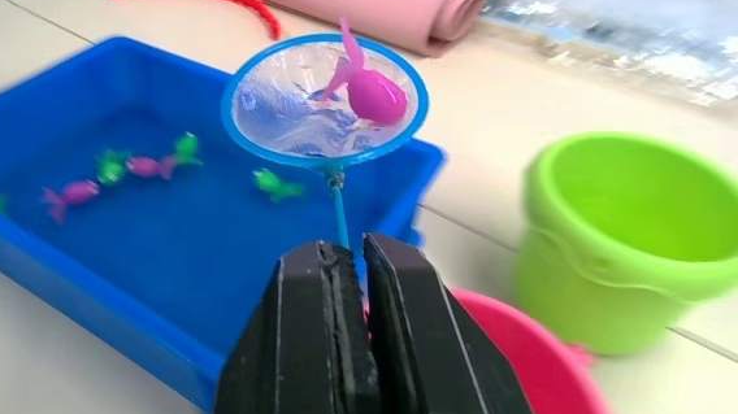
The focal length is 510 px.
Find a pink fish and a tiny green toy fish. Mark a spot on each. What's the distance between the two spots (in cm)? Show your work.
Pink fish: pixel (144, 168), depth ≈ 37.2 cm
Tiny green toy fish: pixel (268, 182), depth ≈ 36.2 cm
Offset across the image ≈ 9.2 cm
Depth offset = 37.2 - 36.2 = 1.0 cm
Distance = √(offset across the image² + depth offset²) = √(9.2² + 1.0²) = 9.3 cm
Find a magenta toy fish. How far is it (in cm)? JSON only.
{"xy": [78, 194], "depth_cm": 35.5}
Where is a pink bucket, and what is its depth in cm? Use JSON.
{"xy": [563, 395], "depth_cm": 19.9}
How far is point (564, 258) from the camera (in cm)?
25.2
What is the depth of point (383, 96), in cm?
18.8
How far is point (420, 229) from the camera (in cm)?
35.6
